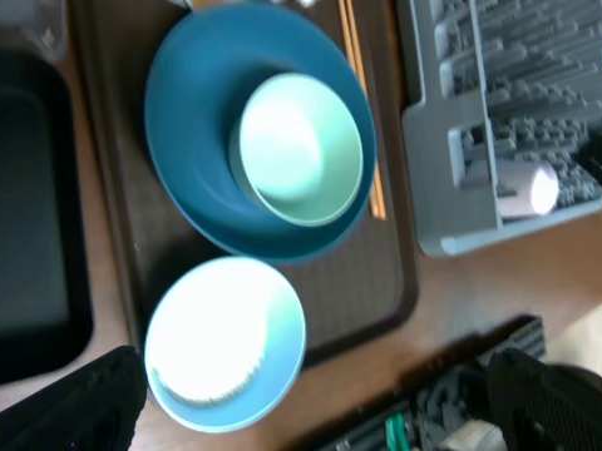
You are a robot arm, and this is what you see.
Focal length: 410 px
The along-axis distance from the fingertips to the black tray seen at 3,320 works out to 4.9 inches.
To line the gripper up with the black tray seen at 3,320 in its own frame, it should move 7.5 inches to the left and 3.5 inches down.
